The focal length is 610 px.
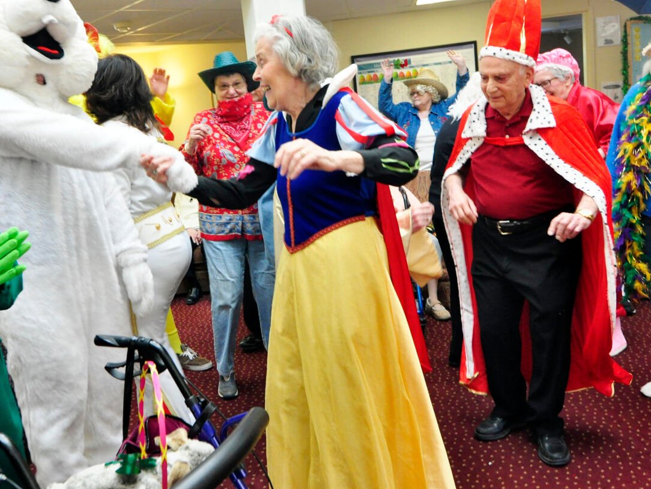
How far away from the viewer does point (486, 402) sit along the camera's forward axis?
3.14 meters

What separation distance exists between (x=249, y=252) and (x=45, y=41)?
1.76m

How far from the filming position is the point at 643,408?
117 inches

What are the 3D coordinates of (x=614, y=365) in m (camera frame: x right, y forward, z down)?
(1.17, 2.62, 0.49)

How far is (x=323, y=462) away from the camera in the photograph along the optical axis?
1.87m

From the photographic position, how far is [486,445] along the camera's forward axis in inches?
107

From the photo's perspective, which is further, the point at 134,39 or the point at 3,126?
the point at 134,39

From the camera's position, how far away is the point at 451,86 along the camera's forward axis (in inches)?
312

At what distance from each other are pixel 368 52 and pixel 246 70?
16.2ft

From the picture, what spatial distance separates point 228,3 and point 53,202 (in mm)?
4759

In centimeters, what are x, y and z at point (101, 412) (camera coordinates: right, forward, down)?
(-70, 191, 52)

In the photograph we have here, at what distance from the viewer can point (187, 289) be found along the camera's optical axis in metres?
5.50

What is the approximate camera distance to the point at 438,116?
16.7ft

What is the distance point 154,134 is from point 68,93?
2.20 ft

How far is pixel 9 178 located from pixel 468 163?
5.82ft

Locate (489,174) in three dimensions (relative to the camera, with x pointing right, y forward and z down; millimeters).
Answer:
(647, 2482, -282)

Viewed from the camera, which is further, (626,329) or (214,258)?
(626,329)

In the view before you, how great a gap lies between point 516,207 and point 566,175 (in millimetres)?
218

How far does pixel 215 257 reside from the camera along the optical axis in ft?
10.6

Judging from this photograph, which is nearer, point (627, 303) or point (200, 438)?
point (200, 438)

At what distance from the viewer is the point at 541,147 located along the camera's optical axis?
91.5 inches

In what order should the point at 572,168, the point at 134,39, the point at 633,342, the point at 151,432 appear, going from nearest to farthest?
the point at 151,432
the point at 572,168
the point at 633,342
the point at 134,39

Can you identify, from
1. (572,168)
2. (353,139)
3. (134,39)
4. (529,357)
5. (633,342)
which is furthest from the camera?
(134,39)
